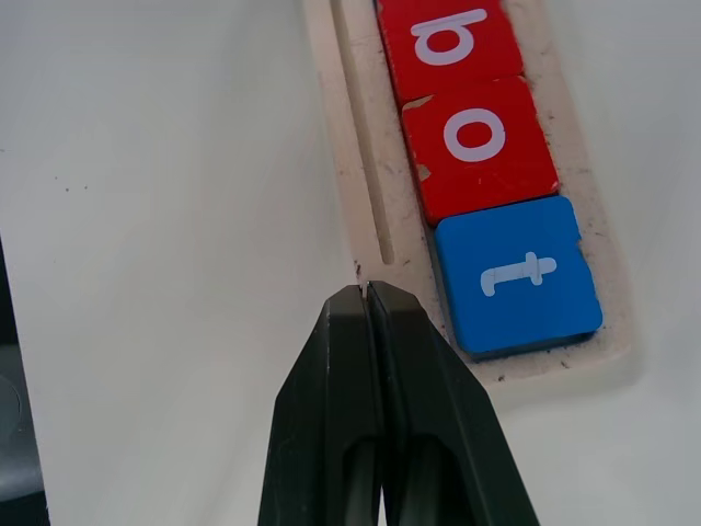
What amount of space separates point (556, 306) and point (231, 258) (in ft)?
0.304

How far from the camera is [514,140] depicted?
0.338 ft

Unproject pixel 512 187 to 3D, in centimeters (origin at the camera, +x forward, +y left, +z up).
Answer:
(10.1, -3.9, 1.8)

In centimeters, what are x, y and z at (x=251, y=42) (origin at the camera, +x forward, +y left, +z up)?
(14.7, 3.2, 7.5)

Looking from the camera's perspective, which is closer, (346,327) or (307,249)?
(346,327)

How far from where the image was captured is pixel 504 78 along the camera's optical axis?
0.107 m

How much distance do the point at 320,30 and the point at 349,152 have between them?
3.9 cm

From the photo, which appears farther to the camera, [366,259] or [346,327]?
[366,259]

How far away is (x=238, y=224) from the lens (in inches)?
5.43

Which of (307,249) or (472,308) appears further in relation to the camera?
(307,249)

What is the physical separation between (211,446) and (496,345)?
0.087 meters

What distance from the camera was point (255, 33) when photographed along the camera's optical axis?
0.481 feet

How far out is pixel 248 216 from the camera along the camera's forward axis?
13.8 centimetres

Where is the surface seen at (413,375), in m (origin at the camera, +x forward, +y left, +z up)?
(0.065, -0.010, -0.017)

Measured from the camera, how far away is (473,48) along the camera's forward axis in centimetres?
10.9

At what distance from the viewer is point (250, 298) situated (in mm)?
133

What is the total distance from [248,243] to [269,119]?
4.1 centimetres

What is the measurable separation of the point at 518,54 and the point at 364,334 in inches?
3.33

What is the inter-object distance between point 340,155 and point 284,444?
78mm

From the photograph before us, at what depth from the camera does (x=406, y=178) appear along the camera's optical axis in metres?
0.111

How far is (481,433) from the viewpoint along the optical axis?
0.060 metres
